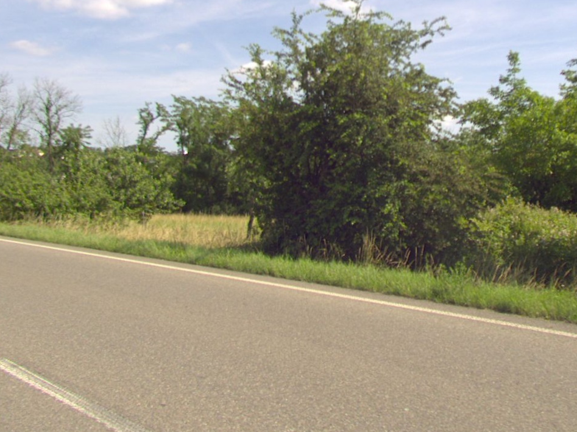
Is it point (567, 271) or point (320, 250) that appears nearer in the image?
point (320, 250)

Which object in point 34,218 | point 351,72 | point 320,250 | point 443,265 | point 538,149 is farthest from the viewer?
point 34,218

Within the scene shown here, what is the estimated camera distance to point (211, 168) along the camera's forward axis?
79062 mm

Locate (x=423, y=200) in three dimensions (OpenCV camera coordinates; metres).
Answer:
(2.70, -0.30, 11.93)

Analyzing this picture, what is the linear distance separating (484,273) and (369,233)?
426cm

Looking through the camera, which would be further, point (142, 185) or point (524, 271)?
point (142, 185)

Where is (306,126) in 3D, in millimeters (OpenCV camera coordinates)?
(386, -1817, 12525)

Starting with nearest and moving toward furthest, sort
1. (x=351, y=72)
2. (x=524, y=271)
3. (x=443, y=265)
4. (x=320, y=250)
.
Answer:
(x=351, y=72)
(x=443, y=265)
(x=320, y=250)
(x=524, y=271)

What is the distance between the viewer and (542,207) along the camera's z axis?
24.3 m

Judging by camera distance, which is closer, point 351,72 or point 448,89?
point 351,72

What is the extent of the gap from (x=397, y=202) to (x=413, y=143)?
1.18 m

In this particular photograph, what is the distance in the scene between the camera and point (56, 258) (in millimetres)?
12333

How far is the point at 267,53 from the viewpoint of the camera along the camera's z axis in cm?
1288

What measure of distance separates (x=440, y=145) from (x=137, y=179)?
19307 millimetres

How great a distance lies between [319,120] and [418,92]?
2136 millimetres

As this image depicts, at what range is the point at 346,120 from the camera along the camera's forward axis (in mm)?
11888

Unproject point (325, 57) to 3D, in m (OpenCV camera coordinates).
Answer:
(0.73, -3.04, 11.75)

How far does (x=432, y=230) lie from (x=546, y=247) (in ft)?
21.1

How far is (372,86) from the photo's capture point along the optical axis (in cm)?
1246

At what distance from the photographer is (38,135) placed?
265 feet

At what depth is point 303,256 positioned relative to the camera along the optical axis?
1244 cm

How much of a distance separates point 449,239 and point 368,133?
9.25ft

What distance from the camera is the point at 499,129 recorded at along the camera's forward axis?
2530 centimetres
